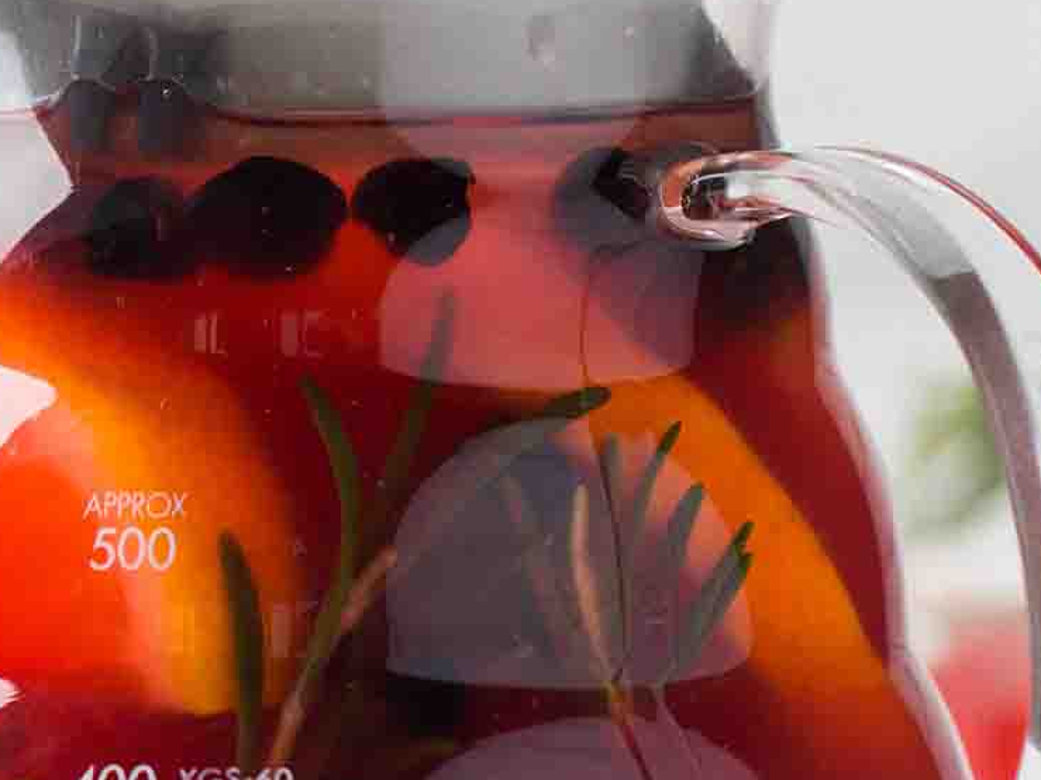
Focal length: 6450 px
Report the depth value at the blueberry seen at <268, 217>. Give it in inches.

Roughly 21.0 in from the viewpoint.

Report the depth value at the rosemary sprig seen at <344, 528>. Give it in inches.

Roughly 20.7 in from the viewpoint.

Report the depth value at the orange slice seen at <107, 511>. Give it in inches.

Roughly 20.9 in from the viewpoint.

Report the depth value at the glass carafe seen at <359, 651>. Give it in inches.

Roughly 20.6 in from the viewpoint.

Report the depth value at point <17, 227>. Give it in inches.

Roughly 21.5 in from the viewpoint.

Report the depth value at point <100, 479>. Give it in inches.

Roughly 21.0 in from the viewpoint.

